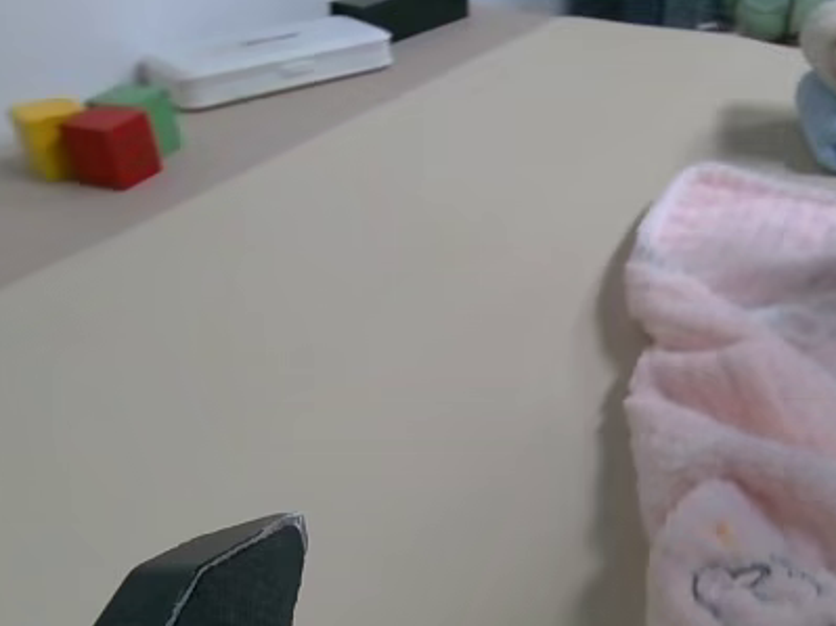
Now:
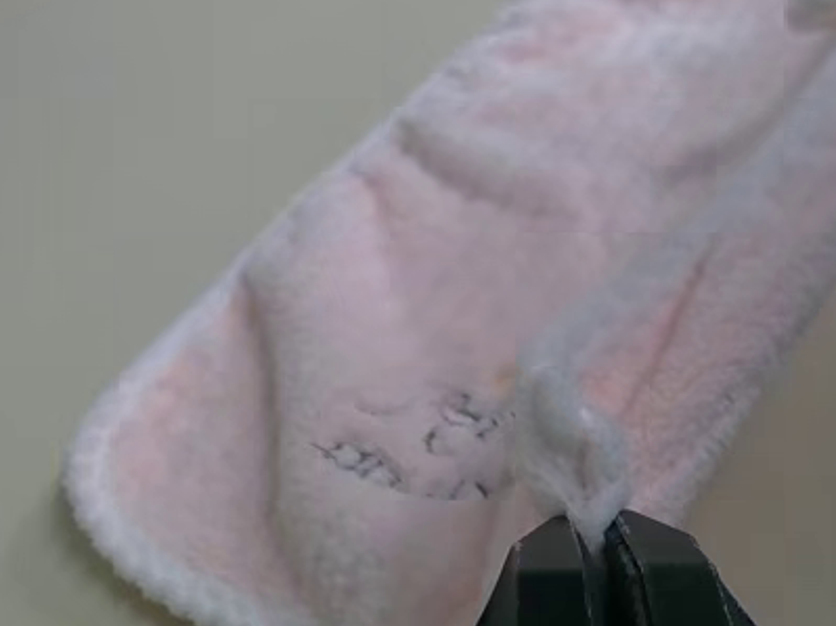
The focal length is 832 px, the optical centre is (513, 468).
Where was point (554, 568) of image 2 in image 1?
on the gripper
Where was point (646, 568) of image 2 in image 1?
on the gripper
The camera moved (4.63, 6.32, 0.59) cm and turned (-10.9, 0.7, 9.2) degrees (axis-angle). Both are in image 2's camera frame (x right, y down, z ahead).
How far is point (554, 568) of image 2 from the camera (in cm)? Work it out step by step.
Match in image 1: it moves with the camera, so can't triangulate
Depth by eye ≈ 7.8 cm
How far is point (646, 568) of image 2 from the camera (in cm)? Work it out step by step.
Match in image 1: it moves with the camera, so can't triangulate
Depth by eye ≈ 7.7 cm
